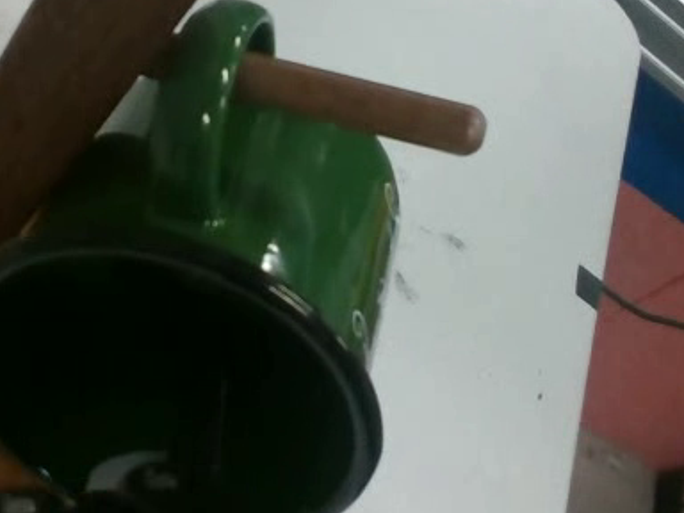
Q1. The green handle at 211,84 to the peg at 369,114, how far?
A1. 1.2 in

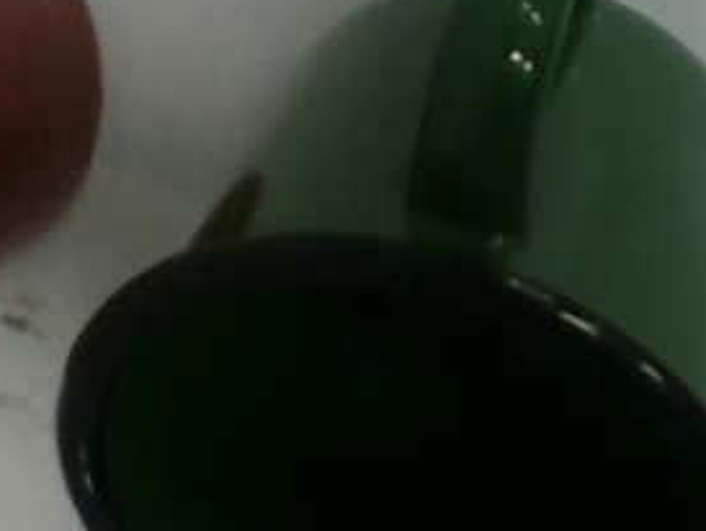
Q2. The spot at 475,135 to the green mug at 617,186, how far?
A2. 1.0 in

